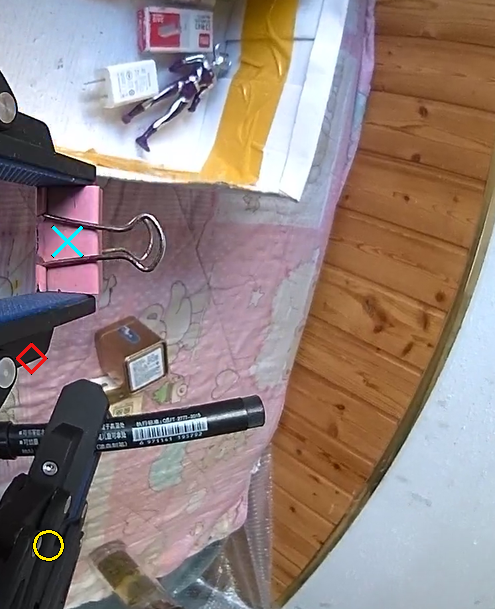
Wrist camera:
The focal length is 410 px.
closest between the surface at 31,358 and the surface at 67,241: the surface at 31,358
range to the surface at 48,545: 9.8 centimeters
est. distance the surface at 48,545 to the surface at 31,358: 6.3 centimeters
